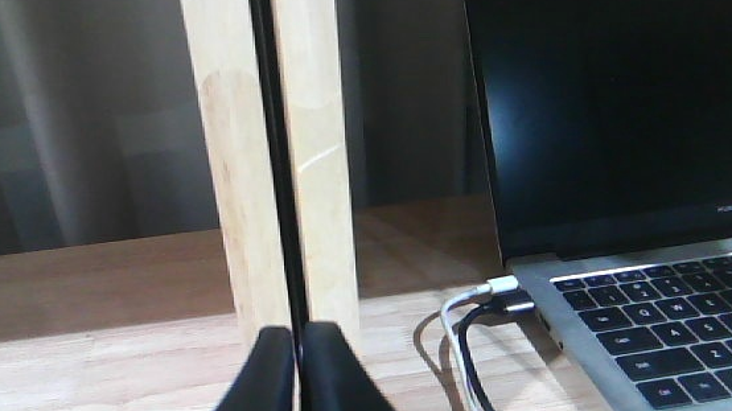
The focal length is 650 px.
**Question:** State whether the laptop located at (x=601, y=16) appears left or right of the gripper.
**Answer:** right

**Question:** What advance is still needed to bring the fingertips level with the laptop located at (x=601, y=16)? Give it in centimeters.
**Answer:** 33.5 cm

